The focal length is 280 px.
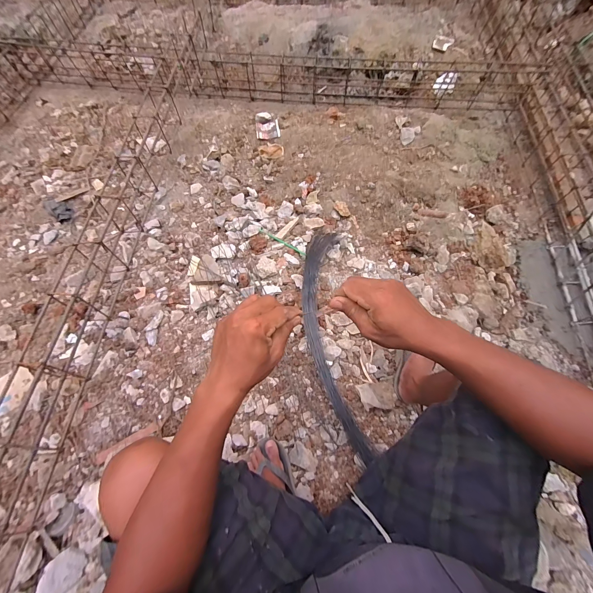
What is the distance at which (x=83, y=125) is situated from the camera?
126.1 centimetres

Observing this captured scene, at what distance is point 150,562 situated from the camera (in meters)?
0.269

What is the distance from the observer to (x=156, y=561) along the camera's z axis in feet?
0.884

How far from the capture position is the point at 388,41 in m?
1.378

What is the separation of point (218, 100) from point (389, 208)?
1.116 m

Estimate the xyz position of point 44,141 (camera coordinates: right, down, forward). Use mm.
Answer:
(-1097, -676, 1235)

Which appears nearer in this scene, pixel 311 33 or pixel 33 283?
pixel 33 283

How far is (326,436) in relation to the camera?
29.46 inches

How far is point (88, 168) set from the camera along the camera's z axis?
1208 millimetres

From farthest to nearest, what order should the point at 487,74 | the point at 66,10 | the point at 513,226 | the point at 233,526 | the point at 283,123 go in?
1. the point at 66,10
2. the point at 487,74
3. the point at 283,123
4. the point at 513,226
5. the point at 233,526

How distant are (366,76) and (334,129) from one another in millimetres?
458

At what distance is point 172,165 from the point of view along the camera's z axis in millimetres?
1208

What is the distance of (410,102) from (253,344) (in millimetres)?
1649

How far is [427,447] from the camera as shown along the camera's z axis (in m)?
0.445

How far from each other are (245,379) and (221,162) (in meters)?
1.173

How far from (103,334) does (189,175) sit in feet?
2.388

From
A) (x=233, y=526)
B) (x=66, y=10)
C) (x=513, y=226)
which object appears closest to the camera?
(x=233, y=526)

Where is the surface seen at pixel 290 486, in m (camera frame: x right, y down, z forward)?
(-0.013, 0.450, 0.673)

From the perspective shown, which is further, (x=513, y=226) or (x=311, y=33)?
(x=311, y=33)

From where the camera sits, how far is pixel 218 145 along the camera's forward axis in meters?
1.271

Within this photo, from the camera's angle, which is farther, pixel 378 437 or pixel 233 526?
pixel 378 437

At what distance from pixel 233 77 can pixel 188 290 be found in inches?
49.56

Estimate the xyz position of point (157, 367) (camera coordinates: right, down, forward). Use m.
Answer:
(-0.420, 0.215, 0.860)
